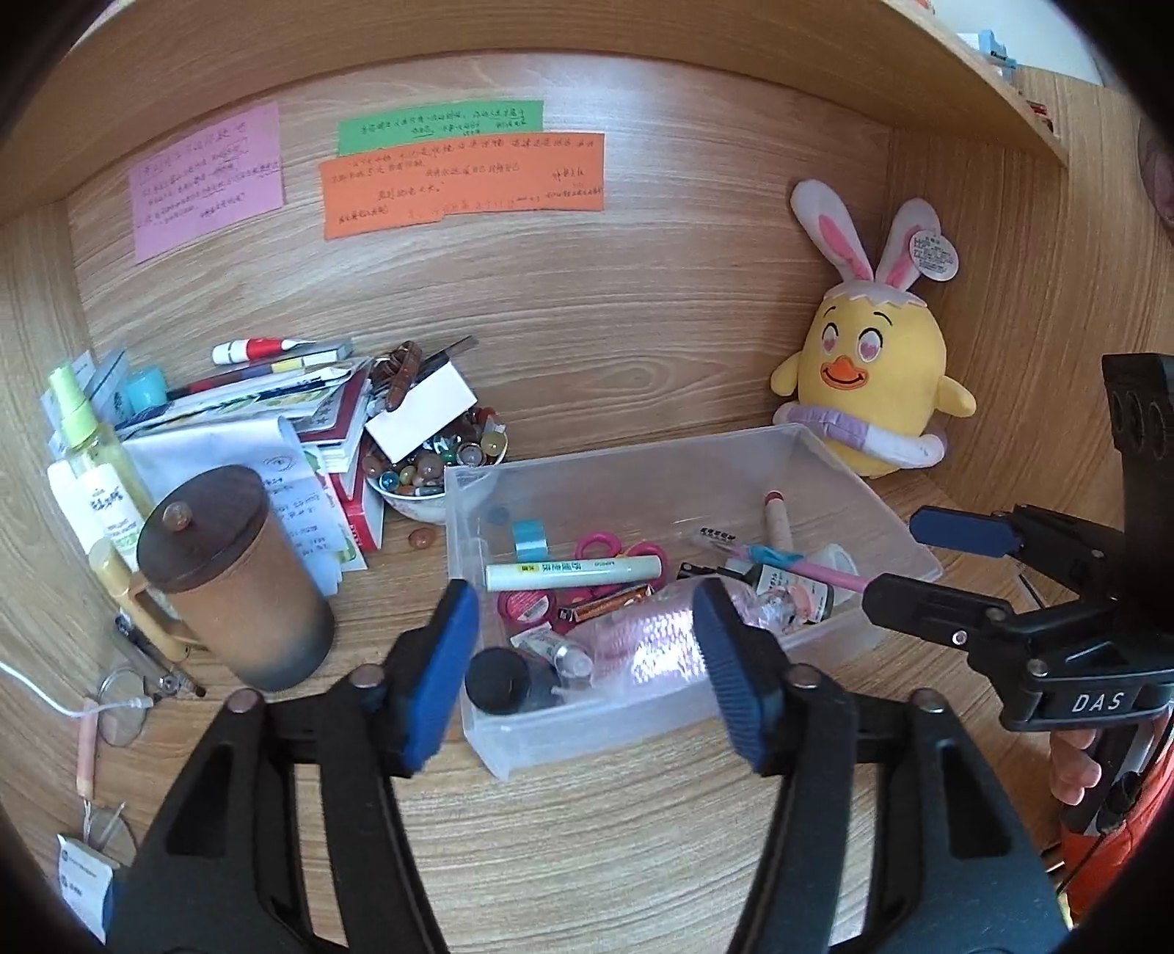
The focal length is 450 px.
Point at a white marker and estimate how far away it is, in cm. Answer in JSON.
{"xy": [556, 574], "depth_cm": 25.6}
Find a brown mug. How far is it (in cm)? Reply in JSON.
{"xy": [213, 548], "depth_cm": 15.4}
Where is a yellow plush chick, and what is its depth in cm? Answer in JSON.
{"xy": [870, 379], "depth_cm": 31.3}
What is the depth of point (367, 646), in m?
0.24
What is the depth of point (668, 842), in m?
0.16
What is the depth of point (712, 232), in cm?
33.7
